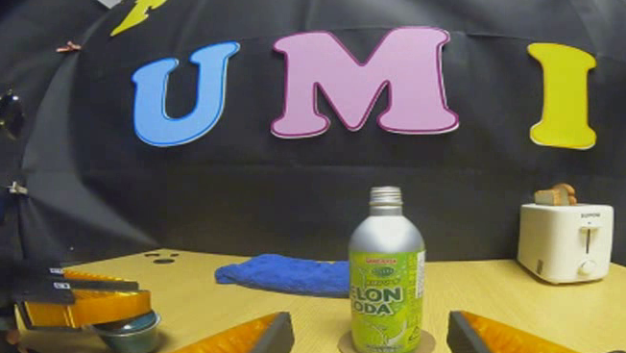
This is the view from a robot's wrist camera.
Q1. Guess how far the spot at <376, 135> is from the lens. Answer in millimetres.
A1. about 592 millimetres

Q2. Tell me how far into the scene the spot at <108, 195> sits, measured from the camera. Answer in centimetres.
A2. about 68.7 centimetres

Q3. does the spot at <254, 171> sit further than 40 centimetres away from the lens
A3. yes

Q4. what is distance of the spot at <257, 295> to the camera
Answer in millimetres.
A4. about 459 millimetres

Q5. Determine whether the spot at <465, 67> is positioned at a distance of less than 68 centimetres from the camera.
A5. yes

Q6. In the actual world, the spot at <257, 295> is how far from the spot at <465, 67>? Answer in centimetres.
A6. about 63.1 centimetres

